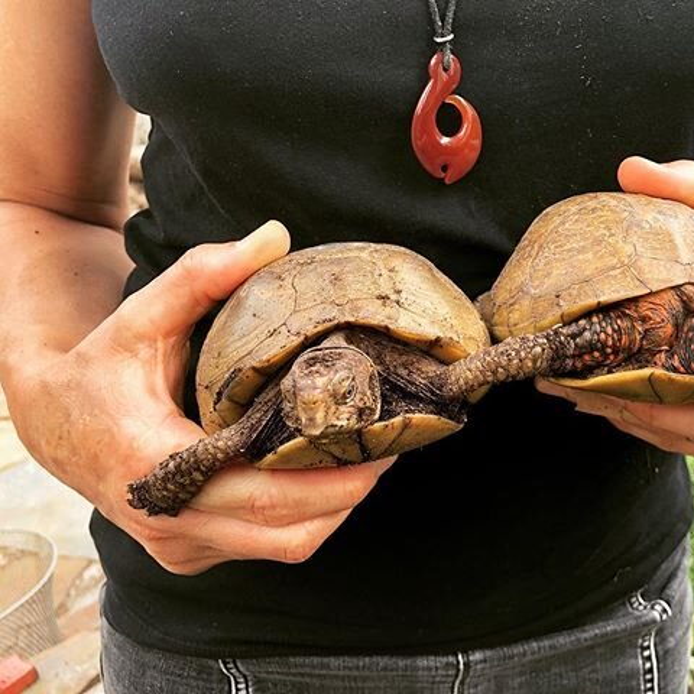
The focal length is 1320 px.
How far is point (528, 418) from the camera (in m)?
0.540
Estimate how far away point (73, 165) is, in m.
0.552
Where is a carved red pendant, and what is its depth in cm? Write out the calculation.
Pixel: (430, 135)
Edges: (440, 52), (450, 182)
Span in the image = √((450 − 440)² + (182 − 52)²) = 130 px
Actual span ≈ 4.9 cm
Depth = focal length × actual span / span in the image = 1320 × 4.9 / 130 = 49.8 cm
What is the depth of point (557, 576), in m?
0.538
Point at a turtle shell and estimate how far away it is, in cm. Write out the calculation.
Pixel: (318, 311)
Edges: (197, 372), (472, 302)
Span in the image = √((472 − 197)² + (372 − 302)²) = 284 px
Actual span ≈ 10.8 cm
Depth = focal length × actual span / span in the image = 1320 × 10.8 / 284 = 50.2 cm
